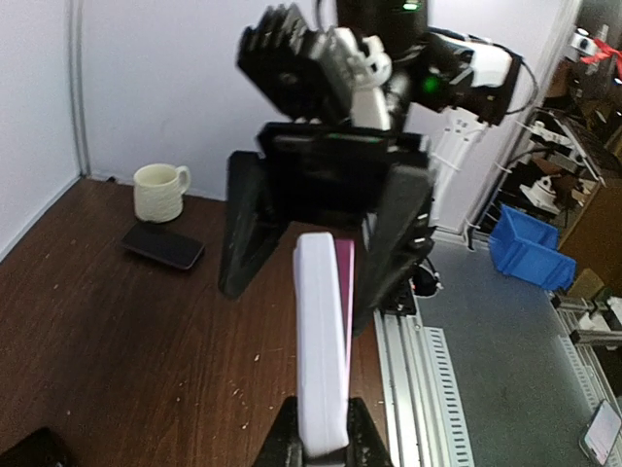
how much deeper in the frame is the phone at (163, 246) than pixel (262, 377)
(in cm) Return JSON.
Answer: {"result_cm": 12.7}
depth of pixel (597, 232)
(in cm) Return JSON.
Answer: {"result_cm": 220.7}
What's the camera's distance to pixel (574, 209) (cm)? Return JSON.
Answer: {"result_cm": 292.1}
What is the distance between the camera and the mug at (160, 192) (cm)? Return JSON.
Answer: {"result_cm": 55.5}
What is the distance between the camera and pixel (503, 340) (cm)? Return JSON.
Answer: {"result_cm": 54.8}
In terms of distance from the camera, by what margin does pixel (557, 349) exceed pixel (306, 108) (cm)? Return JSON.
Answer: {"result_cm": 40.2}
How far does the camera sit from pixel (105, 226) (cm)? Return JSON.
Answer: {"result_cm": 55.2}
